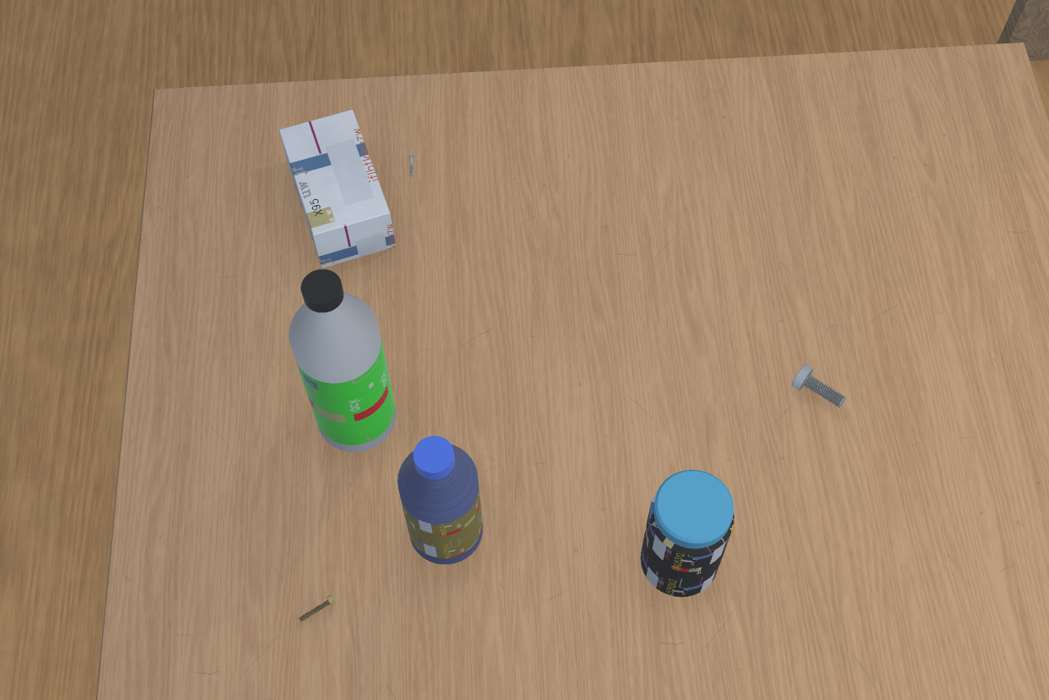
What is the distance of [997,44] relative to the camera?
135.9 cm

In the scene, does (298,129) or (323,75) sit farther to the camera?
(323,75)

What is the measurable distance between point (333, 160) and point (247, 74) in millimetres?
1362

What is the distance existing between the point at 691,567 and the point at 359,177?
0.48 meters

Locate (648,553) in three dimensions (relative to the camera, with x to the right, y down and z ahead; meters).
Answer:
(0.098, 0.161, 1.039)

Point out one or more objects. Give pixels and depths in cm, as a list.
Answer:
- box (338, 188): 120.8 cm
- jar (687, 533): 97.3 cm

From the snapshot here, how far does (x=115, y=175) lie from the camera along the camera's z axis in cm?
238.3

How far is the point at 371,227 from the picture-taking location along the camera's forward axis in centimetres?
120.5

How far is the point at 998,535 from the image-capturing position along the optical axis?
1101 mm

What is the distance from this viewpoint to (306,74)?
2493 millimetres

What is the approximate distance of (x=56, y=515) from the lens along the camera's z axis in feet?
6.78

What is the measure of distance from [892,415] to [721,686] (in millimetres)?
290

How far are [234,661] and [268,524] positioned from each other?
118 mm

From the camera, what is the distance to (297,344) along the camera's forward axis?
101.2 cm

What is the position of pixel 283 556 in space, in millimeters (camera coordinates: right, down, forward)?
(-201, 172, 1098)

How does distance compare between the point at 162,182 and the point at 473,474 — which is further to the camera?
the point at 162,182

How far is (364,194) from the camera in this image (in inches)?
47.44
